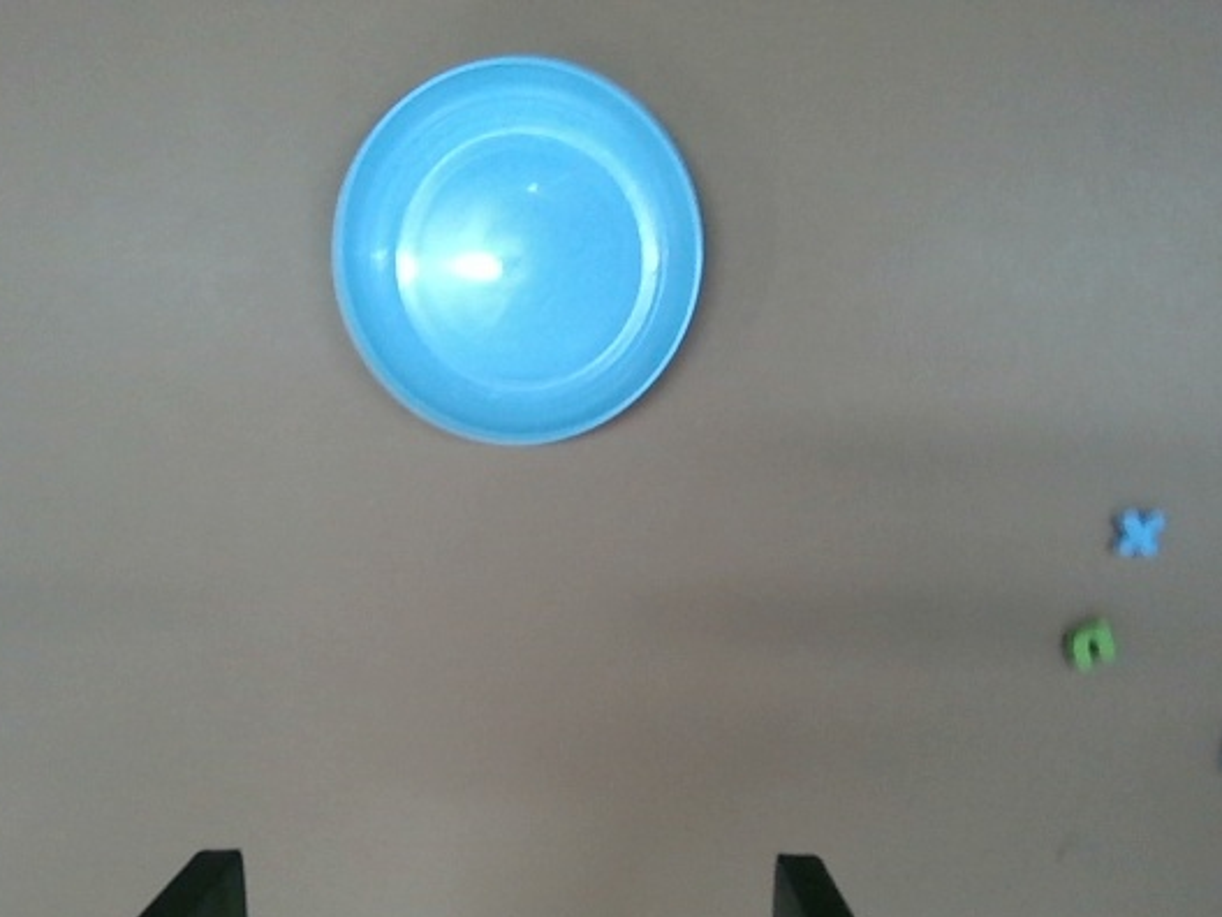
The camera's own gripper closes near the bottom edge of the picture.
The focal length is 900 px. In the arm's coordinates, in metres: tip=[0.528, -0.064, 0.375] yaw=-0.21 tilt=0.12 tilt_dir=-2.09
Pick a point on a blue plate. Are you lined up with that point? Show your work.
Blue plate: pixel (519, 232)
Spot straight below the gripper: (571, 539)
Gap right in the picture ≈ -0.026 m
Gap up in the picture ≈ 0.174 m
Picture right, in the arm's axes = (cos(yaw), sin(yaw)) = (cos(-0.21), sin(-0.21)) = (0.978, -0.208)
Picture up, in the arm's axes = (-sin(yaw), cos(yaw)) = (0.208, 0.978)
Move = gap right * picture right + gap up * picture up = -0.026 * (0.978, -0.208) + 0.174 * (0.208, 0.978) = (0.011, 0.176) m
Target = tip + move = (0.528, -0.064) + (0.011, 0.176) = (0.539, 0.112) m
Distance to move = sqrt(0.011^2 + 0.176^2) = 0.176 m
Lined up (within 0.02 m)? 0.176 >= 0.02, so no
